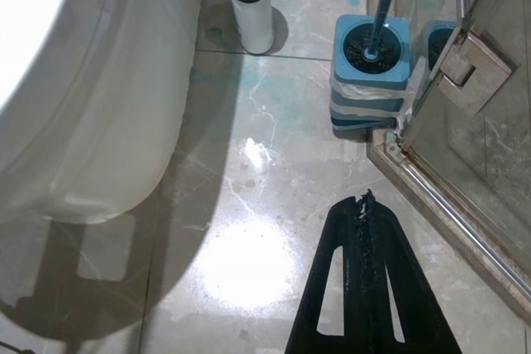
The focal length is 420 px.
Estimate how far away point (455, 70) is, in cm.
45.4
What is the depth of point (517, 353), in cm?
62.9
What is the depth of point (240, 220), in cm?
66.5
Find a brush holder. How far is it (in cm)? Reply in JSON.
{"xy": [371, 60], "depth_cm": 50.3}
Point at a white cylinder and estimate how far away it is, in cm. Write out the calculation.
Location: (252, 21)
Edge pixels: (238, 27), (272, 24)
Apparent span = sqrt((272 - 238)^2 + (27 - 24)^2) = 34 px
Physical span: about 5.6 cm
Distance = focal length * physical span / apparent span = 420 * 5.6 / 34 = 69.2 cm
